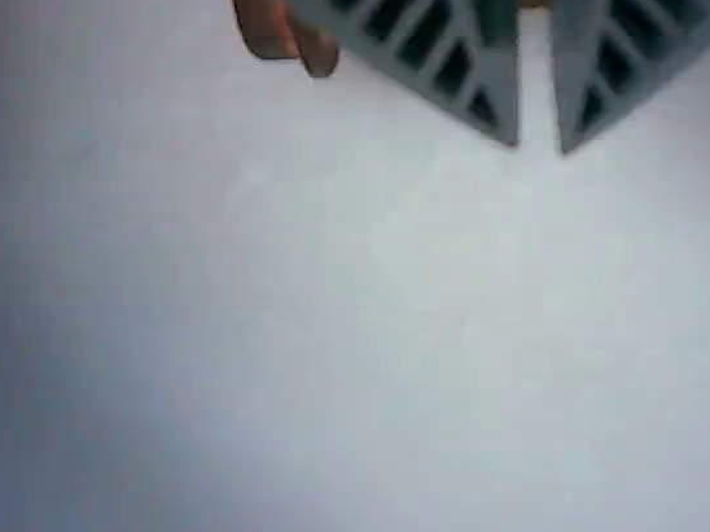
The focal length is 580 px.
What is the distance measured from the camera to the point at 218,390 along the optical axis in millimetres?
169

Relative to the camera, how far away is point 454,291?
188 millimetres

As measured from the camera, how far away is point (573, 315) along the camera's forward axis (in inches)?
7.44

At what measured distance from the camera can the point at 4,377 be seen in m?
0.165

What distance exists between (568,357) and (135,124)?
0.534 feet

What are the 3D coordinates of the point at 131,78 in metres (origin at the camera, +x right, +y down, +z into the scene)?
(-0.080, -0.067, 0.209)

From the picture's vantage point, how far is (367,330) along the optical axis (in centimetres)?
18.1

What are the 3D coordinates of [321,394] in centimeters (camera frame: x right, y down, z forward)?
(-1.0, 3.8, 17.2)

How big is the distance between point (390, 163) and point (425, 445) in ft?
0.314

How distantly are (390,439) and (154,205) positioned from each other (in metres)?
0.105

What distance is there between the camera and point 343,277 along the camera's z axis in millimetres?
187

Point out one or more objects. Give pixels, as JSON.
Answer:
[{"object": "bolt", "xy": [281, 31]}]

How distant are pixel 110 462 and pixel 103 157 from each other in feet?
0.323

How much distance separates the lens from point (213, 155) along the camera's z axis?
200 mm

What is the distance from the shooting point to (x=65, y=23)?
0.214 meters
